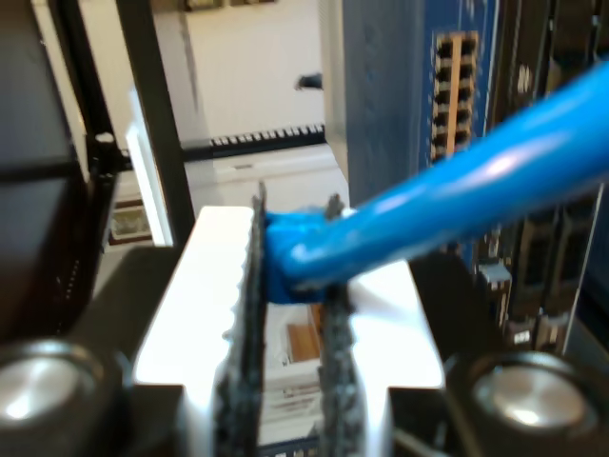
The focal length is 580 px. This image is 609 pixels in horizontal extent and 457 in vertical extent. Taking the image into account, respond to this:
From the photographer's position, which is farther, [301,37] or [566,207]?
[301,37]

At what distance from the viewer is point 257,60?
2.866 m

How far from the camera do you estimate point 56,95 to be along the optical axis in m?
0.853

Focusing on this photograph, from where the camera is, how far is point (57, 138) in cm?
82.8

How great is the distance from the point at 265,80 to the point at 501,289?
259.8 cm

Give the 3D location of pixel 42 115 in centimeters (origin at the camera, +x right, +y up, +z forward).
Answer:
(-35.7, 14.7, 77.4)

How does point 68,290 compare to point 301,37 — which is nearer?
point 68,290

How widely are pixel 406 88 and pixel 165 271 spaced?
318 mm

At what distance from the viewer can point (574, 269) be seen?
0.438 metres

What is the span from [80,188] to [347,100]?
0.516m

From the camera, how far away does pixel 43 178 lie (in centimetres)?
74.1

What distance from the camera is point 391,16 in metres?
0.385

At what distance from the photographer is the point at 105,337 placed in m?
0.071

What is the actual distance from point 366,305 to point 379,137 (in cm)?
39.9

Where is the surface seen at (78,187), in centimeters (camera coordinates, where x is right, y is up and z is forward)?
(-35.6, 6.0, 89.2)

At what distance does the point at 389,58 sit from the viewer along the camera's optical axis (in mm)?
405

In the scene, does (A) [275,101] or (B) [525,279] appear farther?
(A) [275,101]
